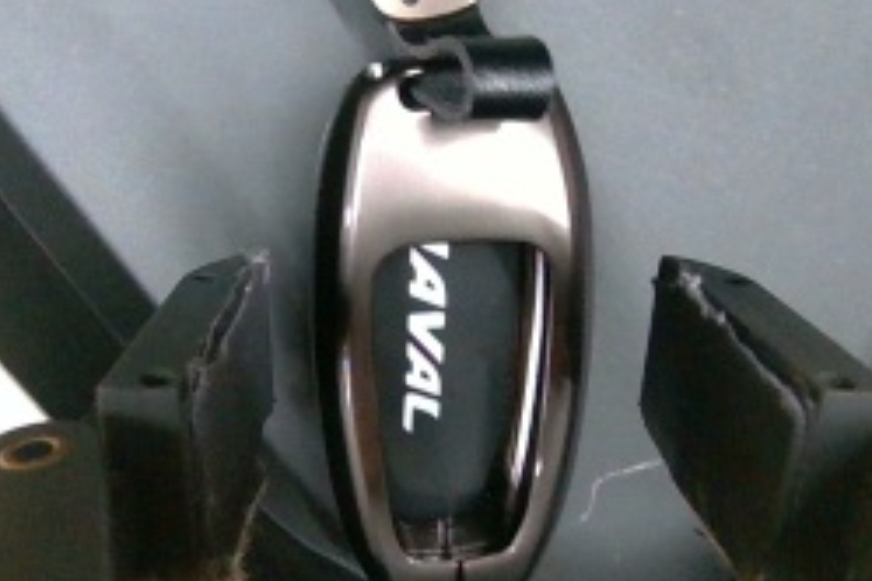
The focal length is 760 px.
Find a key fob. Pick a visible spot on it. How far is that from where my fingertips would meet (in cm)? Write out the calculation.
Where the fingertips would meet: pixel (457, 345), depth ~ 11.2 cm
Key fob: pixel (453, 208), depth ~ 10.5 cm
Forward = object depth - fingertip depth = 10.5 - 11.2 = -0.7 cm
Right of the fingertips ~ -0.1 cm
Down from the fingertips ~ -1.9 cm
Straight-line distance = sqrt(forward**2 + right**2 + down**2) = sqrt((-0.7)**2 + (-0.1)**2 + (-1.9)**2) = 2.0 cm
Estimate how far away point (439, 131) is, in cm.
10.4
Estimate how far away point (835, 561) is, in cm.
7.6
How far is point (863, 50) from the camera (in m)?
0.125
